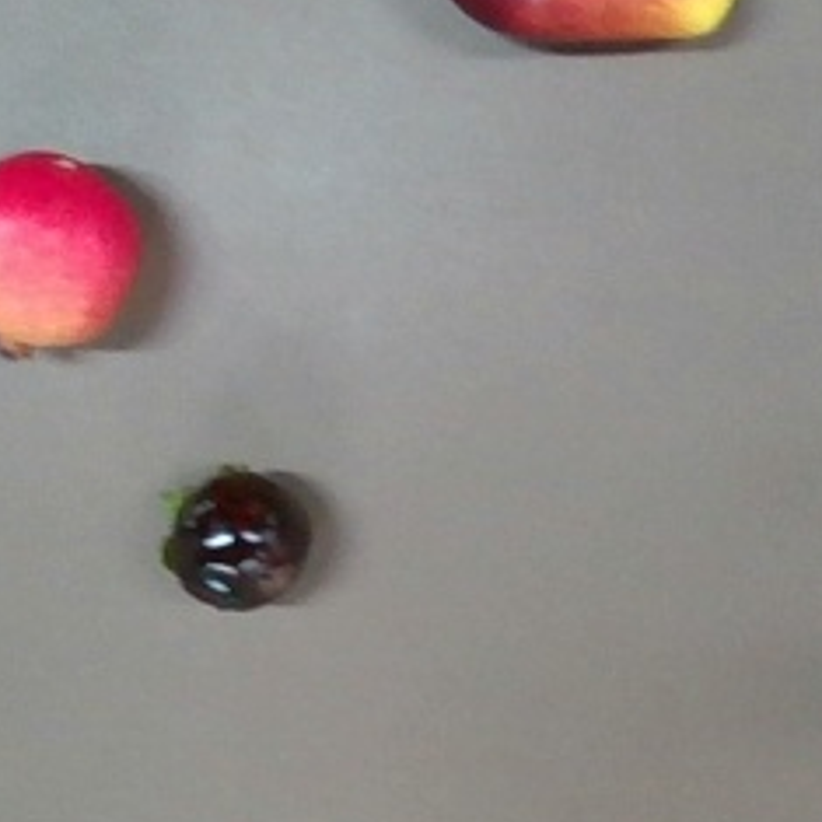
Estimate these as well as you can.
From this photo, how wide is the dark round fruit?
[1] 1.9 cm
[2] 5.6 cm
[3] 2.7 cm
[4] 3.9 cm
2
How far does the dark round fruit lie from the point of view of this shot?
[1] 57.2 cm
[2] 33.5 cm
1
